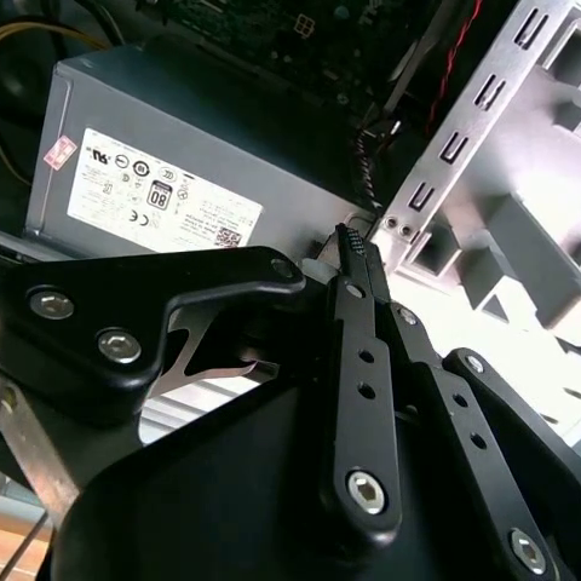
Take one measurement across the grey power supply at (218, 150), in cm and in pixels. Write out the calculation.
Actual size ≈ 15.2 cm
Opposite edges: (40, 149), (348, 152)
Size in the image = √((348 − 40)² + (152 − 149)²) = 308 px
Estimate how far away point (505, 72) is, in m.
0.162
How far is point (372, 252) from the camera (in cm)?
15.7
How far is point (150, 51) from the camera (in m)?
0.253
